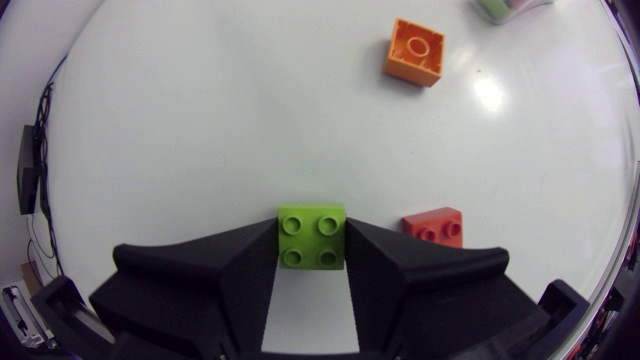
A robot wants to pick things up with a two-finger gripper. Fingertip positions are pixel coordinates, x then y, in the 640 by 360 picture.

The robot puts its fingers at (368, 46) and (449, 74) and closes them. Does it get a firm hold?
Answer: Yes

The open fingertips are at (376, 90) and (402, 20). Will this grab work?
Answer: Yes

